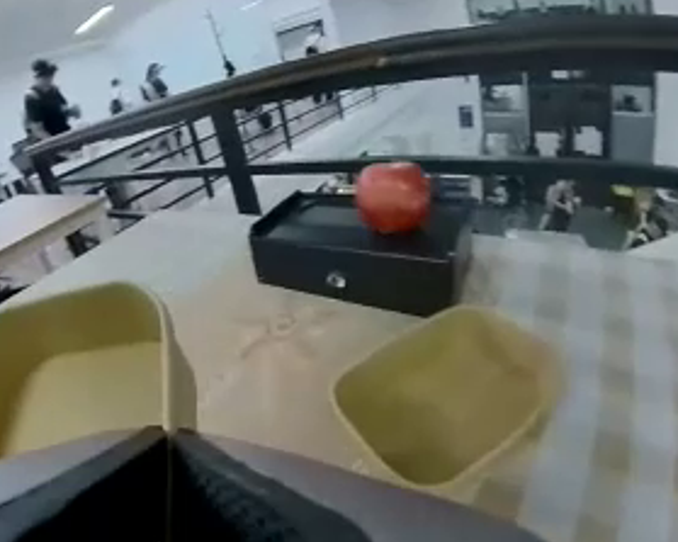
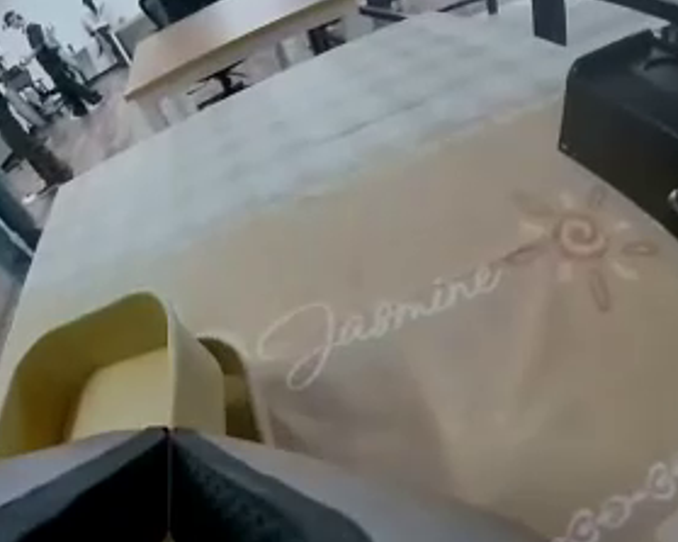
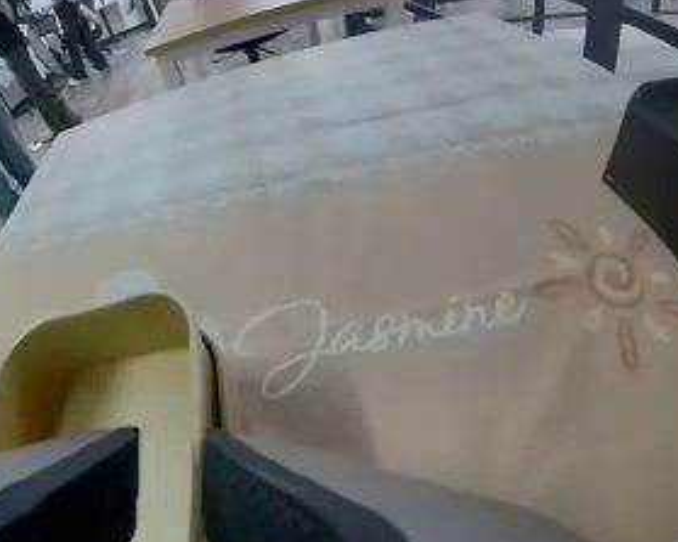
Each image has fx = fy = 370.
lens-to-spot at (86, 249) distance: 29 centimeters
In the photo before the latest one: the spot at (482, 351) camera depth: 24 centimeters
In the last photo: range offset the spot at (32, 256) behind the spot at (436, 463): 11 centimeters
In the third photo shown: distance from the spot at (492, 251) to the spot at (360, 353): 12 centimeters
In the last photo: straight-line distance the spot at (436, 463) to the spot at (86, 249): 32 centimeters
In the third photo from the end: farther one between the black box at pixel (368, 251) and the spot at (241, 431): the black box at pixel (368, 251)
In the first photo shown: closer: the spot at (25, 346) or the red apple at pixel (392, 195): the spot at (25, 346)
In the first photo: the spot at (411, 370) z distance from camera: 34 centimeters
